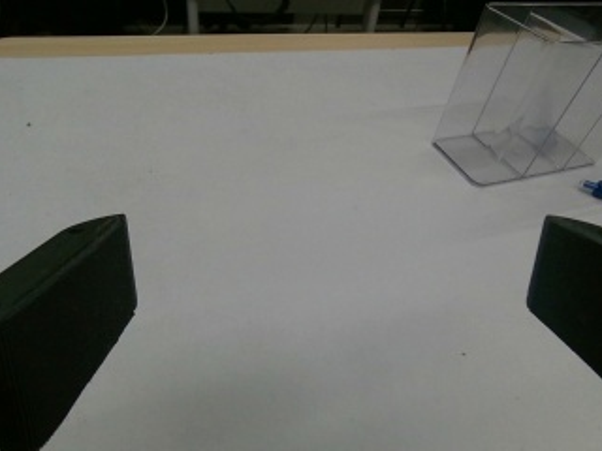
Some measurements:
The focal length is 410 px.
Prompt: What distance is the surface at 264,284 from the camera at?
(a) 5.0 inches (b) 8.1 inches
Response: b

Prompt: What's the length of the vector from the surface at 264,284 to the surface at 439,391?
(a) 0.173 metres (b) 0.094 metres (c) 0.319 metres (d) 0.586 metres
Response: b

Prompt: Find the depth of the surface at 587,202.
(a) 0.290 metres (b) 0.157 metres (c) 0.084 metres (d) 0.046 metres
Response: a

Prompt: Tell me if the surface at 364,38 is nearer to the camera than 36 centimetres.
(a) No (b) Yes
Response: a

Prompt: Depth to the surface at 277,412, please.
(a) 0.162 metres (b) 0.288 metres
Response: a

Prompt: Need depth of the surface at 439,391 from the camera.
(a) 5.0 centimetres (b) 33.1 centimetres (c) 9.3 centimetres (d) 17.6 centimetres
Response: d

